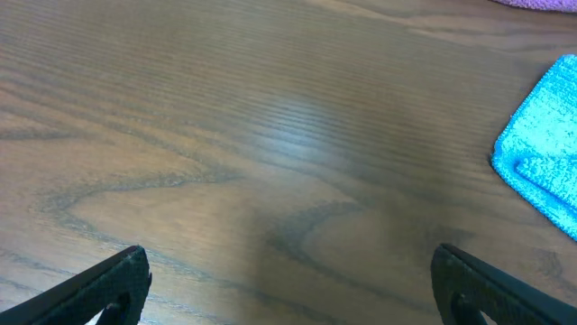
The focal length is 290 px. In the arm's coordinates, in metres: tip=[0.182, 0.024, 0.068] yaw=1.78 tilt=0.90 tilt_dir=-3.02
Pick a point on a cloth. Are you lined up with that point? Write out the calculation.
Cloth: at (534, 159)
Where the gripper would land if it went straight down: (271, 285)
Offset right in the picture ≈ 0.187 m
Offset up in the picture ≈ 0.084 m
Picture right, in the arm's axes = (cos(yaw), sin(yaw)) = (cos(1.78), sin(1.78)) = (-0.208, 0.978)
Picture up, in the arm's axes = (-sin(yaw), cos(yaw)) = (-0.978, -0.208)
Move = offset right * picture right + offset up * picture up = 0.187 * (-0.208, 0.978) + 0.084 * (-0.978, -0.208) = (-0.121, 0.165) m
Goal = tip + move = (0.182, 0.024) + (-0.121, 0.165) = (0.061, 0.189) m
Distance to move = sqrt((-0.121)^2 + 0.165^2) = 0.205 m
Lined up (within 0.02 m)? 0.205 >= 0.02, so no
